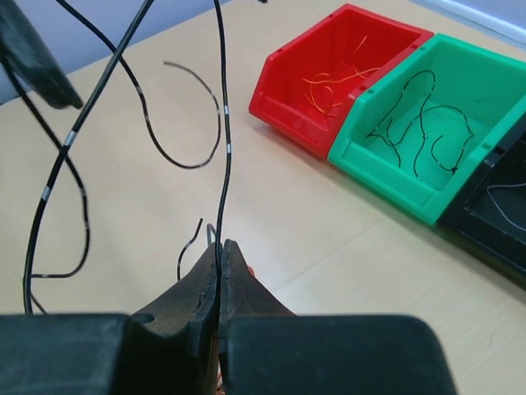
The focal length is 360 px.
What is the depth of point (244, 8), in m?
0.64
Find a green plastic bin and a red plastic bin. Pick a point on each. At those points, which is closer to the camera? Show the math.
Green plastic bin: pixel (417, 163), depth ≈ 38.4 cm
Red plastic bin: pixel (356, 44), depth ≈ 46.6 cm
Depths: 38.4 < 46.6
Answer: green plastic bin
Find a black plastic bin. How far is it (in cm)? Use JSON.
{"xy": [486, 205], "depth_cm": 34.3}
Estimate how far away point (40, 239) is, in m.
0.41
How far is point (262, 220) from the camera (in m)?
0.38
